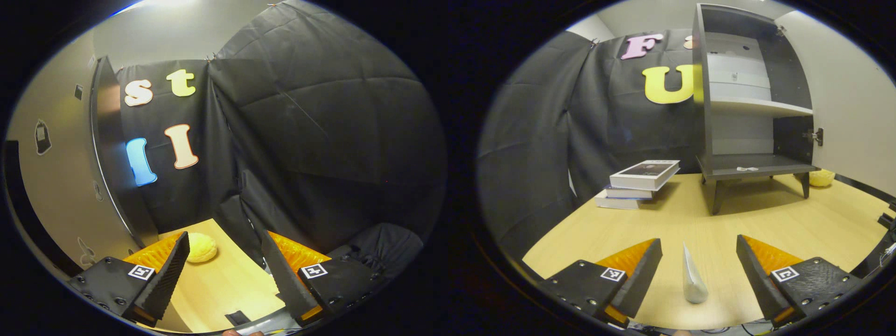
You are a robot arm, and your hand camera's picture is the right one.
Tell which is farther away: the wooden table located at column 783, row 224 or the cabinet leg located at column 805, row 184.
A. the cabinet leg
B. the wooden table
A
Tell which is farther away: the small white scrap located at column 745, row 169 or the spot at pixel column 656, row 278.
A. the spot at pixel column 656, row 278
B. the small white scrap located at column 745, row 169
B
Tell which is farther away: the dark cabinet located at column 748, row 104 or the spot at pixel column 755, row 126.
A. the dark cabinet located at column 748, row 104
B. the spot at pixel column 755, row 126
B
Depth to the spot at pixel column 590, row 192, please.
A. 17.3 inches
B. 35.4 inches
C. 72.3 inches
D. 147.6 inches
B
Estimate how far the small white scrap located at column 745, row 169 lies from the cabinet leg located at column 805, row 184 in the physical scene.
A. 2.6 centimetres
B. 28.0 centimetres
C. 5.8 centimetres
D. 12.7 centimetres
B
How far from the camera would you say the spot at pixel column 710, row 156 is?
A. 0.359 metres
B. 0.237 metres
A
